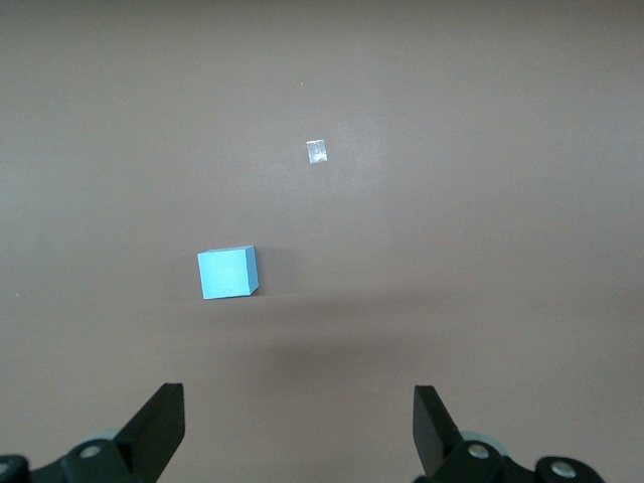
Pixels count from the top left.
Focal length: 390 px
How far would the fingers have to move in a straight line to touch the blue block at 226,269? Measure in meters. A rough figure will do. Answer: 0.35 meters
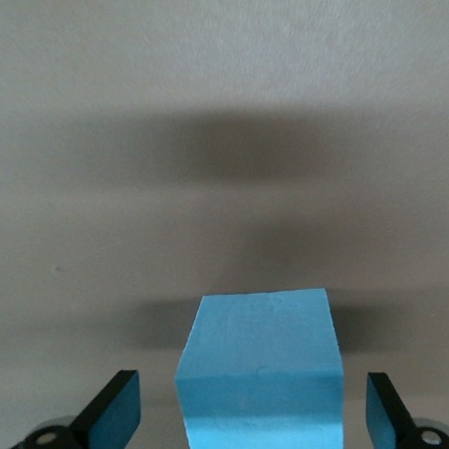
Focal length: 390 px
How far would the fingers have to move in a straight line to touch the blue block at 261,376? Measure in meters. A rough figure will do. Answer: 0.04 meters
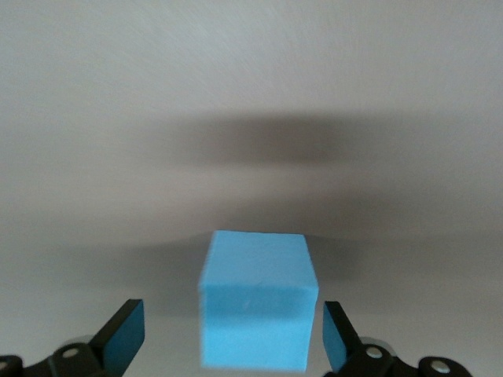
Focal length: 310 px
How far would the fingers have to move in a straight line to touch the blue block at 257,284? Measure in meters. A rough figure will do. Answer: 0.03 meters
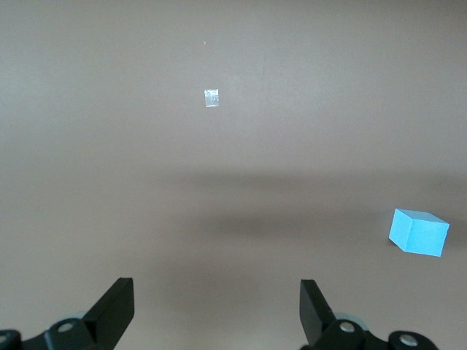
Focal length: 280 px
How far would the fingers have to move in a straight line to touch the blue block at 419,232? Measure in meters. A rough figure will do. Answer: 0.45 meters
